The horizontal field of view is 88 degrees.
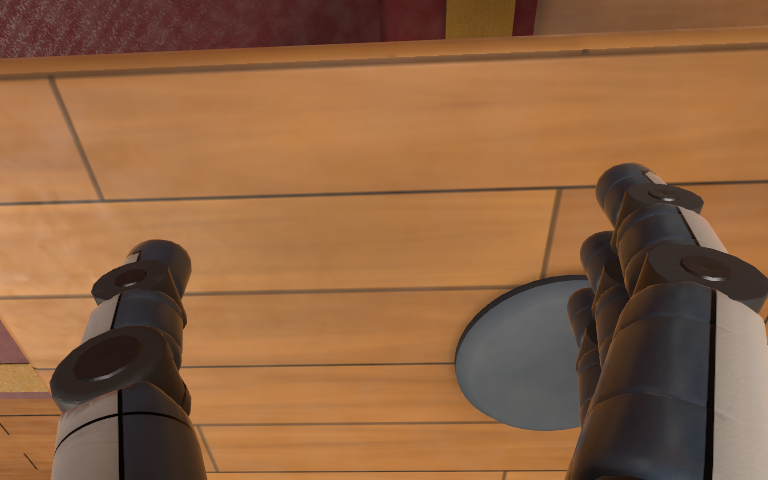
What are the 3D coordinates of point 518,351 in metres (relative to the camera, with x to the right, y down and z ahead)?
(0.118, 0.098, 0.348)

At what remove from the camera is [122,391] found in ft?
0.250

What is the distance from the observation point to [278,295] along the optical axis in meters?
0.347

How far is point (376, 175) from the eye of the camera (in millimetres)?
291

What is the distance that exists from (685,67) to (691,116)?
3.4 cm

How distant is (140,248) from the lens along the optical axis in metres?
0.129

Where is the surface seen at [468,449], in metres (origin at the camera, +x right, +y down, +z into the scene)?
(0.096, 0.238, 0.452)

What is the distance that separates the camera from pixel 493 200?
299mm

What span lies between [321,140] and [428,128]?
0.075 meters

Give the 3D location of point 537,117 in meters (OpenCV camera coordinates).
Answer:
(0.104, -0.083, 0.268)

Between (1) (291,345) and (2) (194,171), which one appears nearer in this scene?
(2) (194,171)

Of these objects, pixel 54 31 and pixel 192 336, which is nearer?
pixel 192 336

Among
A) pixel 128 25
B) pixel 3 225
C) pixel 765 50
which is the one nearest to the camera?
pixel 765 50

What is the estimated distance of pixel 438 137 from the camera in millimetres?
276

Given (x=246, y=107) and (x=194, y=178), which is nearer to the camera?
(x=246, y=107)

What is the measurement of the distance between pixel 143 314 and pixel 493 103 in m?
0.239

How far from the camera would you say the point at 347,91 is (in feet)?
0.860

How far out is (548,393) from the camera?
37.4 centimetres

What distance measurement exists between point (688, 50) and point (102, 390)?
1.092 feet

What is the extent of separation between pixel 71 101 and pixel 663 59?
388mm

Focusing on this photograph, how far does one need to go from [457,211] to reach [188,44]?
90.5cm

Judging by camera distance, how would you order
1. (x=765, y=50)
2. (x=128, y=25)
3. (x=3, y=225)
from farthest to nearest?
(x=128, y=25) → (x=3, y=225) → (x=765, y=50)

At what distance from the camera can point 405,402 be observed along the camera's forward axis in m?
0.414
